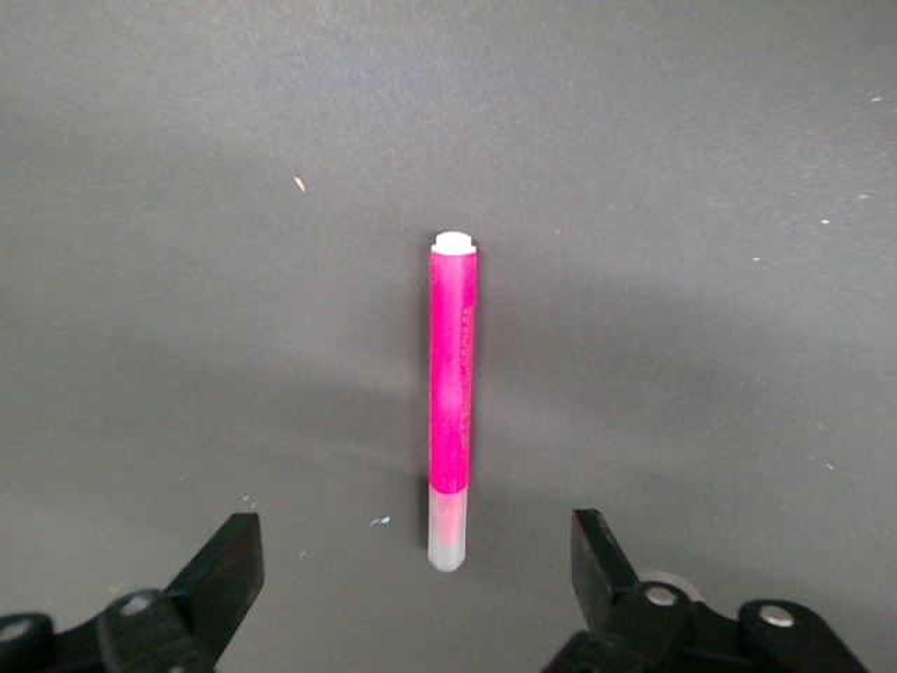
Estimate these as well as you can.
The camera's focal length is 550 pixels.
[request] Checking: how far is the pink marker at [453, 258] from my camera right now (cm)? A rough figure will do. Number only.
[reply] 18
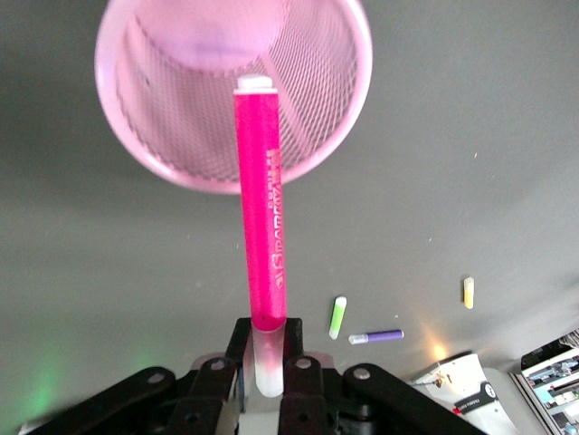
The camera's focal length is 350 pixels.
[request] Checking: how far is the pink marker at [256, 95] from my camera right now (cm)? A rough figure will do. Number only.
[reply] 11
